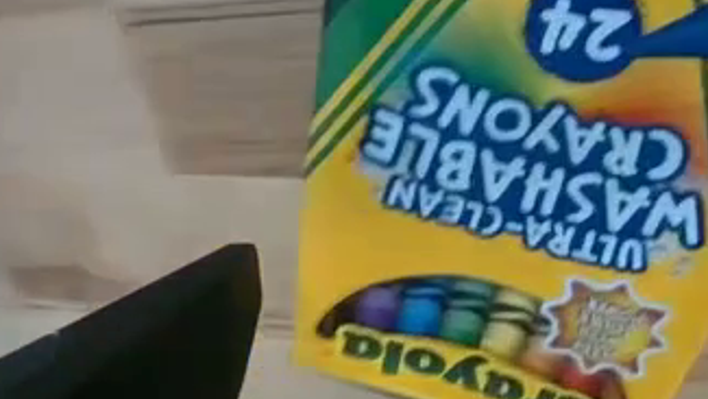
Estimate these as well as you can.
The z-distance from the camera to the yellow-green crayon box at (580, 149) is 95 mm.
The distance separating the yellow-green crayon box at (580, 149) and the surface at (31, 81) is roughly 118 mm.
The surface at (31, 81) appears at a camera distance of 157 mm.
